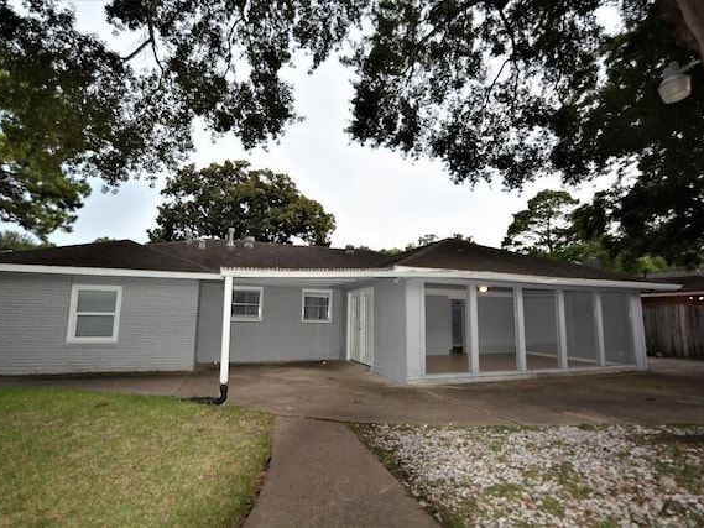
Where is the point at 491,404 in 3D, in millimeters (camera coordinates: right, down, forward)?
(2524, 2569, 6284)

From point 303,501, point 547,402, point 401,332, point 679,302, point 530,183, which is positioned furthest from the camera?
point 679,302

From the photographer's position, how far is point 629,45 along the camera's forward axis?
7.32 metres

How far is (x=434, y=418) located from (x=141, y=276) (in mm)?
7429

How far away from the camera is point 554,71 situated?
798 centimetres

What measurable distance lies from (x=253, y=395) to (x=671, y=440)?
632cm

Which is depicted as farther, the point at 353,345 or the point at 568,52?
the point at 353,345

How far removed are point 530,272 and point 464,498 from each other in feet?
24.6

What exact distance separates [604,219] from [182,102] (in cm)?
1308

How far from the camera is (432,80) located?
8536 millimetres

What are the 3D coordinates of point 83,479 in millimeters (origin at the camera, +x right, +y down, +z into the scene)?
(-2495, 1996, 3044)

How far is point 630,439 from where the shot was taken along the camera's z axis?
14.8 ft

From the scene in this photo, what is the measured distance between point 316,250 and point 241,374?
21.6 ft

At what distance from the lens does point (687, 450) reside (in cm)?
401

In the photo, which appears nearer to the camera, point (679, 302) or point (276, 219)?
point (679, 302)

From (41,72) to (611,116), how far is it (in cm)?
1259

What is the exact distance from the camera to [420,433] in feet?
15.4

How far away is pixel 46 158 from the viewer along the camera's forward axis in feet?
25.4

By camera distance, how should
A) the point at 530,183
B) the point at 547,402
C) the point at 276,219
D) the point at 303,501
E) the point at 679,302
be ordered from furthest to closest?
the point at 276,219 > the point at 679,302 > the point at 530,183 > the point at 547,402 > the point at 303,501

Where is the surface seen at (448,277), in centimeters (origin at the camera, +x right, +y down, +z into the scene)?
(226, 33, 812)

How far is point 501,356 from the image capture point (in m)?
13.2

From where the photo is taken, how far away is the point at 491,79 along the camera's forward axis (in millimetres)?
8469

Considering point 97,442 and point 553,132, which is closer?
point 97,442
